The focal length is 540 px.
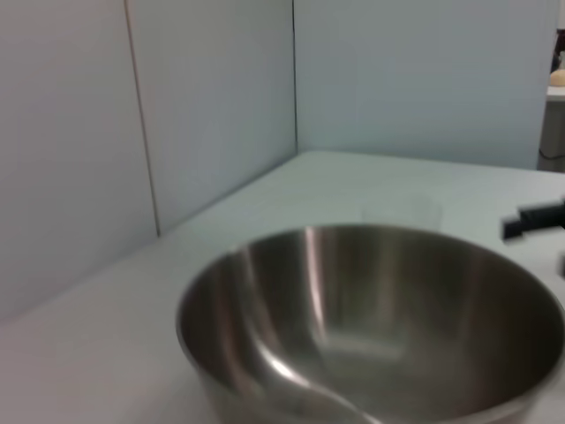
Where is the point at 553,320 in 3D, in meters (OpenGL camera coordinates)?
(0.150, -0.057, -0.294)

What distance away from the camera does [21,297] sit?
18.62 inches

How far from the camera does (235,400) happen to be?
23.7 cm

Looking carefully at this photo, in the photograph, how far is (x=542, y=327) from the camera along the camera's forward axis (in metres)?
0.30

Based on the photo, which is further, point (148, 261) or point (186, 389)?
point (148, 261)

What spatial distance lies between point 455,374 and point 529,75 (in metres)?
0.57

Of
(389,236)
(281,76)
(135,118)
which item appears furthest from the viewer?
(281,76)

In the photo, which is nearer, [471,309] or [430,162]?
[471,309]

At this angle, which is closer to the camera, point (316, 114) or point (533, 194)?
point (533, 194)

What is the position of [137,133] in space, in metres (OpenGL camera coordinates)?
(-0.145, 0.084, -0.562)

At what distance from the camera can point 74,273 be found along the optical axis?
0.52m

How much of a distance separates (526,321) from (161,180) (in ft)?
1.36

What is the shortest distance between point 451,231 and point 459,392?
276 mm

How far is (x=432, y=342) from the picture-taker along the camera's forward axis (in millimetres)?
385

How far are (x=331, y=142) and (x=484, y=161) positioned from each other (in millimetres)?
244

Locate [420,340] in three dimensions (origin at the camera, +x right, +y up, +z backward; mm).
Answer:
(104, -91, -392)

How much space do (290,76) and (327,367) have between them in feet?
1.89

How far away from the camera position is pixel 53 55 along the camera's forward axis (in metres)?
0.46

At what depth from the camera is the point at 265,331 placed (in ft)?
1.27

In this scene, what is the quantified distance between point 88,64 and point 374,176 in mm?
441

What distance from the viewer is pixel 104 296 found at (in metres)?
0.50

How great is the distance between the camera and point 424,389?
36.2cm

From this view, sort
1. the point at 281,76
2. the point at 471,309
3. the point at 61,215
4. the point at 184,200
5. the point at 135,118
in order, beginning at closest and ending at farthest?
the point at 471,309, the point at 61,215, the point at 135,118, the point at 184,200, the point at 281,76
